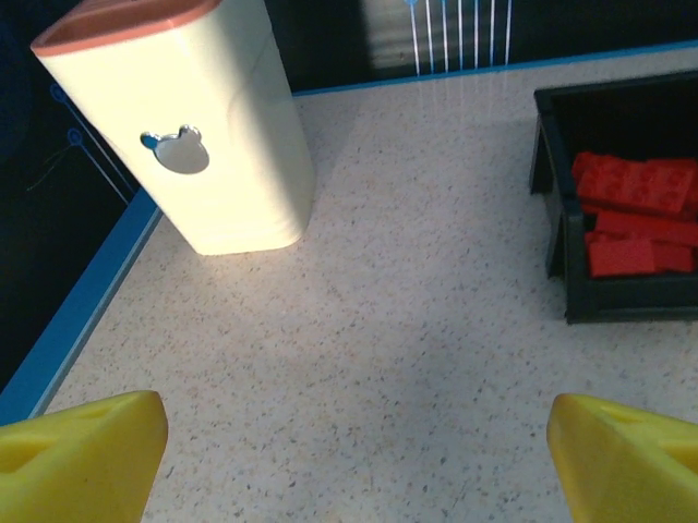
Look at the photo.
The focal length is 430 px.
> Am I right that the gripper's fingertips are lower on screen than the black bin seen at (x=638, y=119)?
yes
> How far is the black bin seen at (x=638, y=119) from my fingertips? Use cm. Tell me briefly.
approx 35.4 centimeters
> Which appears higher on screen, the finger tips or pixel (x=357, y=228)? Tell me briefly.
Pixel (x=357, y=228) is higher in the frame.
